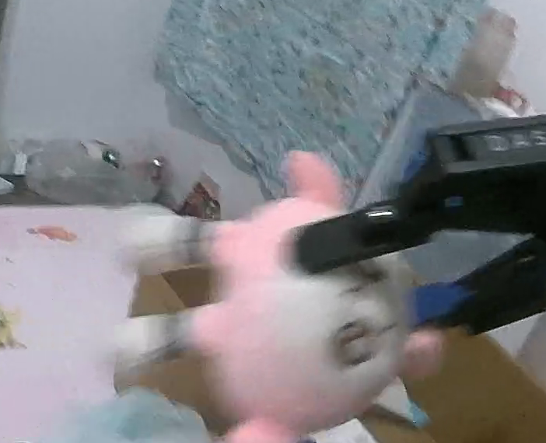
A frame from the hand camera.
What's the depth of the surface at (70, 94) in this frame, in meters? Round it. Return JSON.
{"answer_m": 2.11}
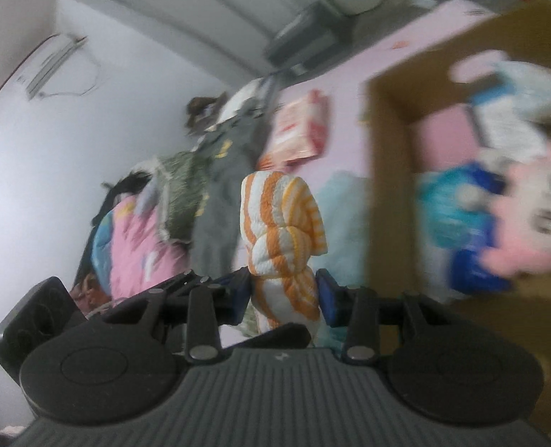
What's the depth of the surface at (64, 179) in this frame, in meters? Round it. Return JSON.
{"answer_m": 1.88}
